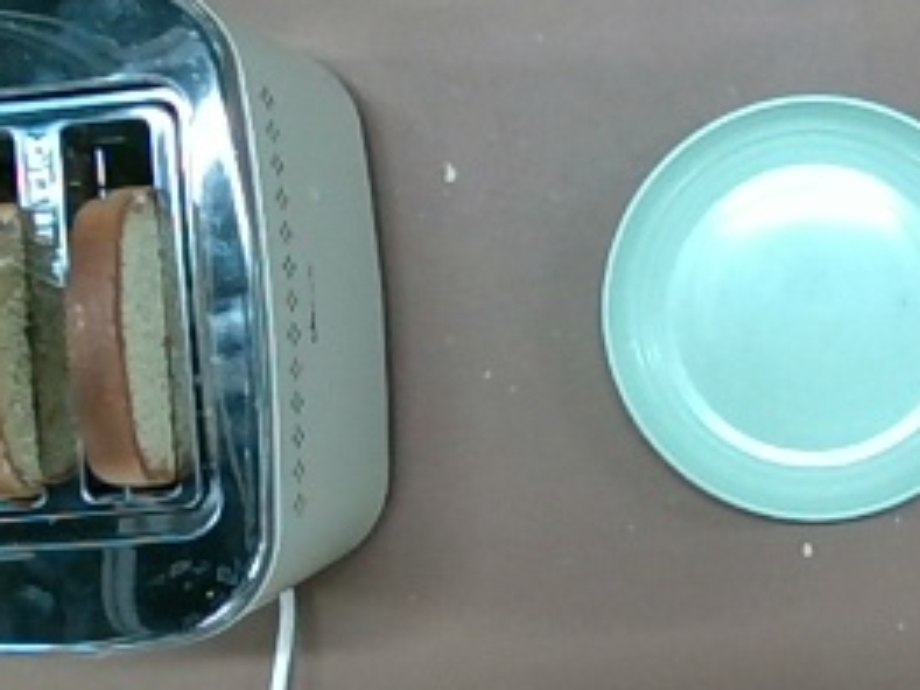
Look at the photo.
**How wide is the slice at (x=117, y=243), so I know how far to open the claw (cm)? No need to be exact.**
Roughly 3 centimeters.

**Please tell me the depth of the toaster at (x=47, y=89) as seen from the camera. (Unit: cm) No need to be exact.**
Roughly 49 centimeters.

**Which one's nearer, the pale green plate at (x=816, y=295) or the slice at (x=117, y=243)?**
The slice.

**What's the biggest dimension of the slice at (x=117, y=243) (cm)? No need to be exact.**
Roughly 10 centimeters.

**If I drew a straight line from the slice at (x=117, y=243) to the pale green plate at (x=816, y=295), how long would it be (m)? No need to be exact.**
Roughly 0.32 meters.

